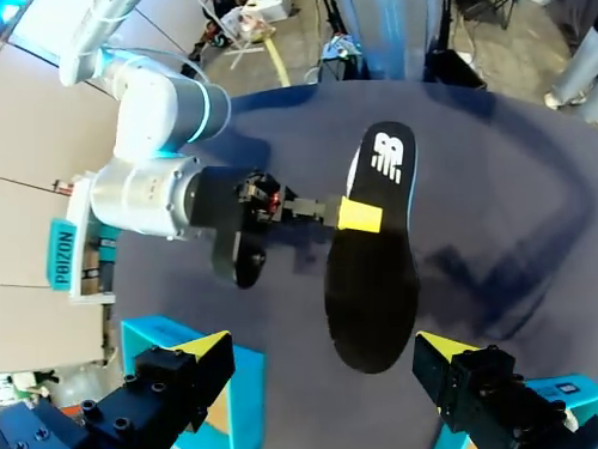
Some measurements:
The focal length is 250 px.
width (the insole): 7 centimeters.
